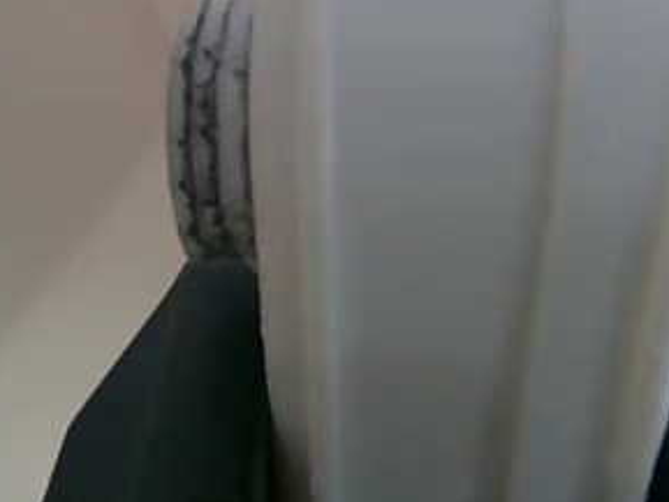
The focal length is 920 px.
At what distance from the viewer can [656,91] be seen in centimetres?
5.2

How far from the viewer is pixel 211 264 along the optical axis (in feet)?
0.240

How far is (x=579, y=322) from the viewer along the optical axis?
0.055 metres

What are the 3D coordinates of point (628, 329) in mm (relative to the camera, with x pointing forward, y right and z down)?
(55, 18, 5)

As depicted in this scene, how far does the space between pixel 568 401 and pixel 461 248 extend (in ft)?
0.038

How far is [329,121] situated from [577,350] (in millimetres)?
20

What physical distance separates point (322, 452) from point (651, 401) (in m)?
0.021

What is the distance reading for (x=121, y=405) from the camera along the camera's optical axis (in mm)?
64

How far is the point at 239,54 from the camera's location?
6.6 cm

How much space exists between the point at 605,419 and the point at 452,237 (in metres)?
0.015

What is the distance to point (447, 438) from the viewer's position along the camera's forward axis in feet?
0.188

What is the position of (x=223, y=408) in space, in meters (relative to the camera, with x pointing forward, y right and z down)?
(0.062, -0.007, 0.010)

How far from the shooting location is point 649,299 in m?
0.055

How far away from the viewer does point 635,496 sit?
6.0 cm

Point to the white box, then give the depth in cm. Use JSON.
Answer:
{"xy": [484, 188], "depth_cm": 5.3}
